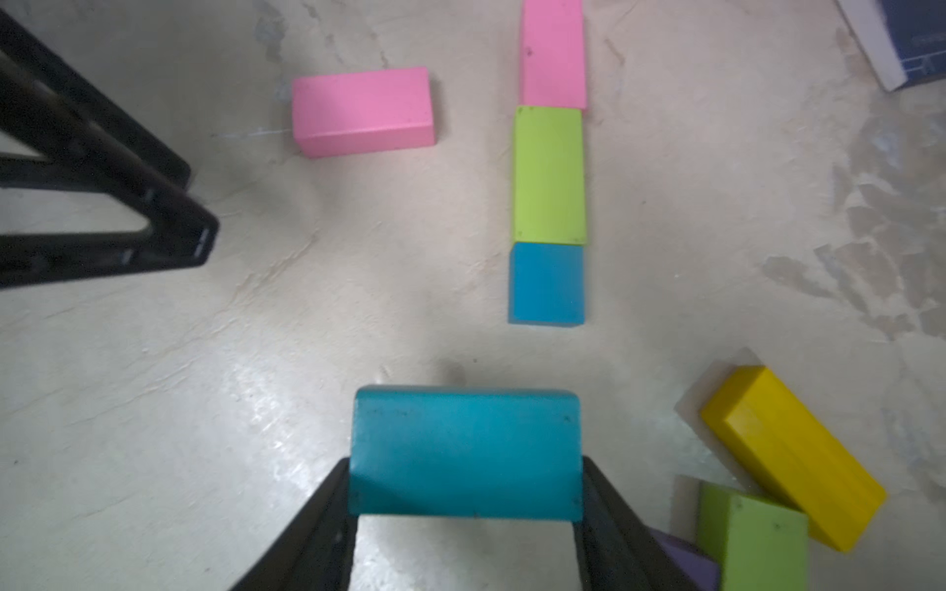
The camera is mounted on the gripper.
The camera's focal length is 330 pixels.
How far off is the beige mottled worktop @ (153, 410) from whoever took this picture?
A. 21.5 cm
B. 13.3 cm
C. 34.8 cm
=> B
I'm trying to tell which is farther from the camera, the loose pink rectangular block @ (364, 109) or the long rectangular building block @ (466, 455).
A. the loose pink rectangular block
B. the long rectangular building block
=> A
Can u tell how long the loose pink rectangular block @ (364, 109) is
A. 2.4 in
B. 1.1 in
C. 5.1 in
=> A
